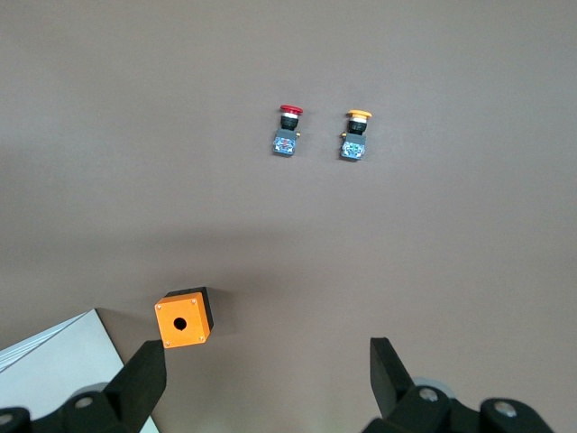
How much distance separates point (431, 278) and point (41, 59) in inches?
30.20

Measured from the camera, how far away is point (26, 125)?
0.596 metres

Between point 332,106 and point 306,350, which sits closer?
point 332,106

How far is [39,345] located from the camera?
49.3 centimetres

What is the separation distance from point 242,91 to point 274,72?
0.205ft

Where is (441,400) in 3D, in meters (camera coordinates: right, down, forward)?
(0.044, 0.053, 0.101)

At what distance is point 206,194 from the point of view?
60.6cm

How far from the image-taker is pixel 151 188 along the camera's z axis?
60.7cm

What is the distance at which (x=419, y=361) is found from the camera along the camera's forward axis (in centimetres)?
64.0

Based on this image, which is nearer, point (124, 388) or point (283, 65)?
point (124, 388)

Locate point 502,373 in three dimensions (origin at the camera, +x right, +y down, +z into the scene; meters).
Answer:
(0.393, 0.287, 0.640)

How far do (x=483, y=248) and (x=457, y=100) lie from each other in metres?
0.259

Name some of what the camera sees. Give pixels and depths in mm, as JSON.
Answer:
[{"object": "orange cube", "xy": [185, 317], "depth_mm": 569}]

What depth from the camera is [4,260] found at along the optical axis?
62.7 cm

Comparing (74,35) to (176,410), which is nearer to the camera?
(74,35)

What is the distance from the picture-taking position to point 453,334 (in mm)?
632

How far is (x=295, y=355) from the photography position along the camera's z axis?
2.109ft

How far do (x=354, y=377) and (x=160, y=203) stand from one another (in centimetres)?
47.6
